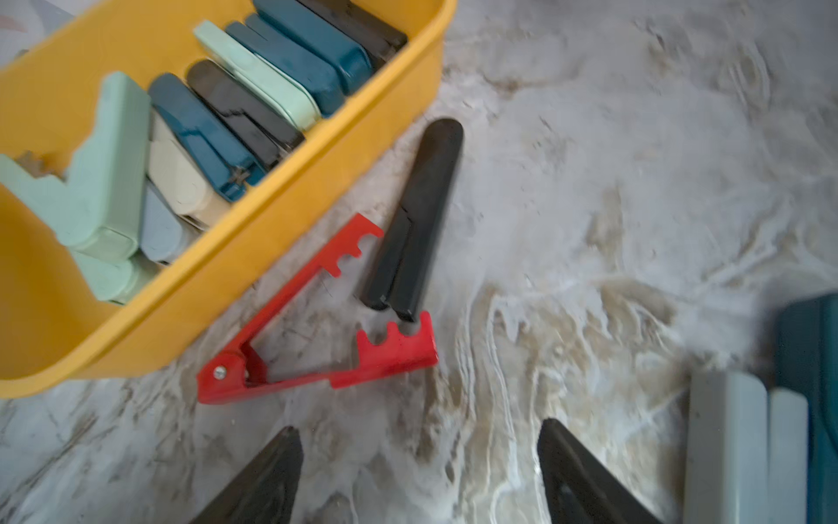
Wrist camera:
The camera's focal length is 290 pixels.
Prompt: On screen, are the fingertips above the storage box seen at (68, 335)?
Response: no

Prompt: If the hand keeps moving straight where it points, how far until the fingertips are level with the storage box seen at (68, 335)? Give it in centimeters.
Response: 8.9cm

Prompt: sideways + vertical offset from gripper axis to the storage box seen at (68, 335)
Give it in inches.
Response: 8.8in left and 1.2in down

